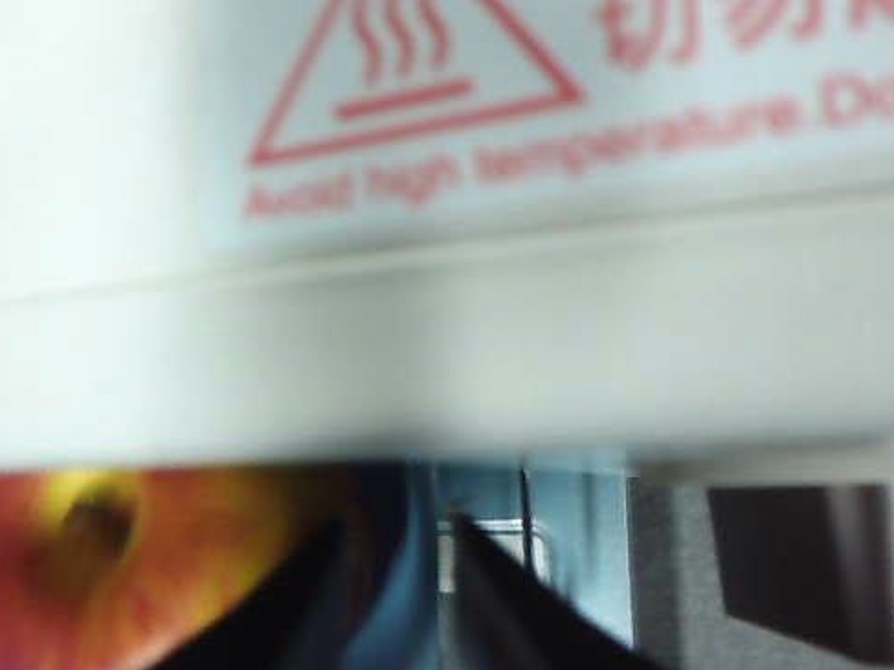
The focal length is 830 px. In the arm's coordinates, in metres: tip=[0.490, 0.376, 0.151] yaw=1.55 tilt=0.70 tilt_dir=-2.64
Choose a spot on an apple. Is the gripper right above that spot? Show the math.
Apple: pixel (63, 580)
Where the gripper would land: (404, 537)
Offset right in the picture ≈ -0.047 m
Offset up in the picture ≈ -0.007 m
Picture right, in the arm's axes = (cos(yaw), sin(yaw)) = (cos(1.55), sin(1.55)) = (0.021, 1.000)
Picture up, in the arm's axes = (-sin(yaw), cos(yaw)) = (-1.000, 0.021)
Move = offset right × picture right + offset up × picture up = -0.047 × (0.021, 1.000) + (-0.007) × (-1.000, 0.021) = (0.006, -0.047) m
Target = tip + move = (0.490, 0.376) + (0.006, -0.047) = (0.496, 0.329) m
Length of the move = √(0.006² + (-0.047)²) = 0.047 m
Lined up (within 0.02 m)? 0.047 ≥ 0.02, so no
